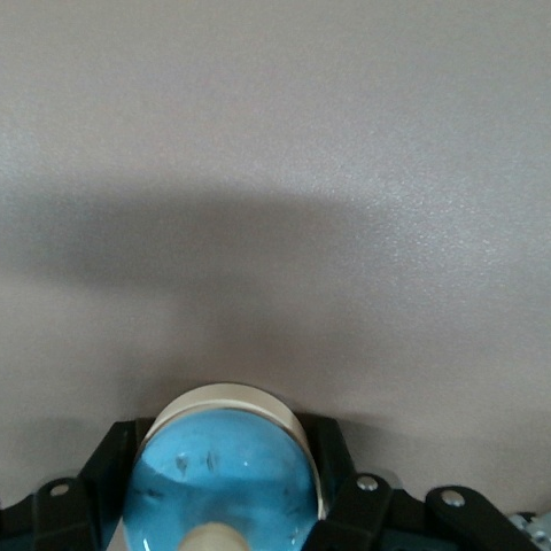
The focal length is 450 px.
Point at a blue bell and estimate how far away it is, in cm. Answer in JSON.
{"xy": [225, 482], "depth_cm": 11.7}
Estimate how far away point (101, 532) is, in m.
0.117
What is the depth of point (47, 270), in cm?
15.0
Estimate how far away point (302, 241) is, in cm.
14.3
